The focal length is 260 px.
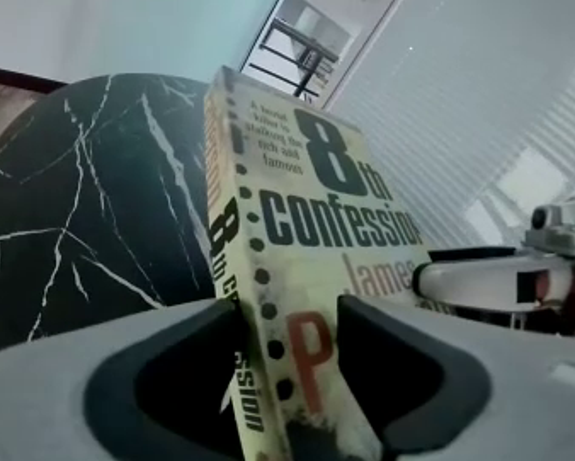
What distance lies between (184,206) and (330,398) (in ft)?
0.792

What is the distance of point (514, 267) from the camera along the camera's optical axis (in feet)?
0.406

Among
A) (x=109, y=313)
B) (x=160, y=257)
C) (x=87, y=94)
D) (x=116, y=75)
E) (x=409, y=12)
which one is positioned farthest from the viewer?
(x=409, y=12)

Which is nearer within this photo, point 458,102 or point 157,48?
point 458,102

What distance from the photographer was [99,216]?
215 mm

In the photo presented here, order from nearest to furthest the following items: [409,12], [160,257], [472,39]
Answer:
[160,257] < [472,39] < [409,12]

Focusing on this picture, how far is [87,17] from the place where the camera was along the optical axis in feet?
2.748

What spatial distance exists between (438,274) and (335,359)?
0.082 meters

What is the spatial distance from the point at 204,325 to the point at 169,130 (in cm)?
36.5

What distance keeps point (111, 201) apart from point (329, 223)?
0.223m

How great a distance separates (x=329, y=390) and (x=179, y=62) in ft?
5.700

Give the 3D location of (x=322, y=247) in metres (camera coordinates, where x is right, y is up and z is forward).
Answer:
(0.018, -0.009, 0.137)

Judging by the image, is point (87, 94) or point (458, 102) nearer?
point (87, 94)

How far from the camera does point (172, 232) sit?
255 mm

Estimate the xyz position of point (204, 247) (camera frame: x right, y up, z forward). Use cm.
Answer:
(-8.6, -1.9, 26.6)

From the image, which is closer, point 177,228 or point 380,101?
point 177,228

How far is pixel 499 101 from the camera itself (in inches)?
18.34

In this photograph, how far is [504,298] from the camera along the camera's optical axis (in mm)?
129

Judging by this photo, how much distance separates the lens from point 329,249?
13.9 centimetres

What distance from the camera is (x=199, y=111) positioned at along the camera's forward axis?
45.3 cm

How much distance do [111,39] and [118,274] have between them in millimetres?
1566

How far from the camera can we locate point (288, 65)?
6.312ft

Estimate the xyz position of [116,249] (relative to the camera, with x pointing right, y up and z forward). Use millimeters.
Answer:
(-152, -22, 208)
